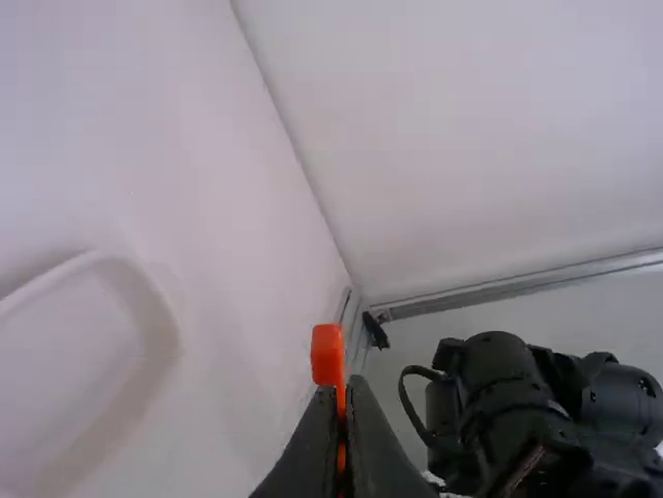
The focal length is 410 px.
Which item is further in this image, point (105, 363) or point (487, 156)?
point (487, 156)

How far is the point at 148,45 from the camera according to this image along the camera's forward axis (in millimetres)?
521

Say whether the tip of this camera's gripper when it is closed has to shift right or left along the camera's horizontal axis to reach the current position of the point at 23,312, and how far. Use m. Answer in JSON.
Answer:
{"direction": "left", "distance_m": 0.246}

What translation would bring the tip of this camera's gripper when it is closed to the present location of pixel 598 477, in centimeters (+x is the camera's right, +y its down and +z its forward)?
(12.0, 7.0, 9.2)

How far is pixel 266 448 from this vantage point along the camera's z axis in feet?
1.804

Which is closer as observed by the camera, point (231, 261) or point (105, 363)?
point (105, 363)

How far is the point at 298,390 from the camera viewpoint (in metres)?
0.664

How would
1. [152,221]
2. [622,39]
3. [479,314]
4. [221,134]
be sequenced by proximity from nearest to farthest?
[152,221] → [221,134] → [622,39] → [479,314]

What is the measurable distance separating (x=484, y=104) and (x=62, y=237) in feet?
2.389

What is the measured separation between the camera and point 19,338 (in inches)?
11.96

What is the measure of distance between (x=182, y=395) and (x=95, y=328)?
0.126m

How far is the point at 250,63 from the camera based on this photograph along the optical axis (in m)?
0.783

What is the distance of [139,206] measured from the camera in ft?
1.462

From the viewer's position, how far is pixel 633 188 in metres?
0.794

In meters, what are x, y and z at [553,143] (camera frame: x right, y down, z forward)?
(0.418, -0.214, 0.787)

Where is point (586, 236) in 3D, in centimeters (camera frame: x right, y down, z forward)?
(52.7, -3.6, 85.9)

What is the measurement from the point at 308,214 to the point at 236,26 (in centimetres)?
38.9

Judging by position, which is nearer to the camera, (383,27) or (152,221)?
(152,221)

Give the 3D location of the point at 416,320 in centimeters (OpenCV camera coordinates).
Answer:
(19.2, 16.9, 101.9)

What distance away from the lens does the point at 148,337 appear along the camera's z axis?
1.315 feet

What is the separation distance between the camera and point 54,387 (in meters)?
0.319

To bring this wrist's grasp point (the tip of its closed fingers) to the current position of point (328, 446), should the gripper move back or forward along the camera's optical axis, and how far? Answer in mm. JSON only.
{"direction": "back", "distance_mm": 31}

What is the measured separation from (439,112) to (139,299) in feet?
2.150

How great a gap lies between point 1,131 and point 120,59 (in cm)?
18.9

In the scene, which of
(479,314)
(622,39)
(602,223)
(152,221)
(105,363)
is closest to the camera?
(105,363)

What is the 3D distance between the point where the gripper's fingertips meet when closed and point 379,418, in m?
0.024

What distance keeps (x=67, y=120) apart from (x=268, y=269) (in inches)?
13.89
